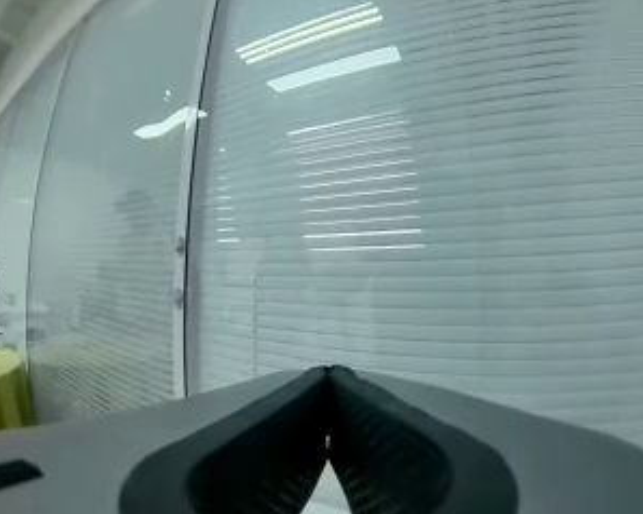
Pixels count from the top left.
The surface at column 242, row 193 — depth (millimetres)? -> Roughly 566 millimetres.
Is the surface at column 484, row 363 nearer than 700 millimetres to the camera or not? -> yes
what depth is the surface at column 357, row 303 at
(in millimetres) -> Estimated at 468 millimetres.
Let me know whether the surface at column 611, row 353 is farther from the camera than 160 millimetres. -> yes
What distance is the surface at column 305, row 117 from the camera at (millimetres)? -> That's 502 millimetres.
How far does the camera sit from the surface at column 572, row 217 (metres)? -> Maybe 0.329 metres.
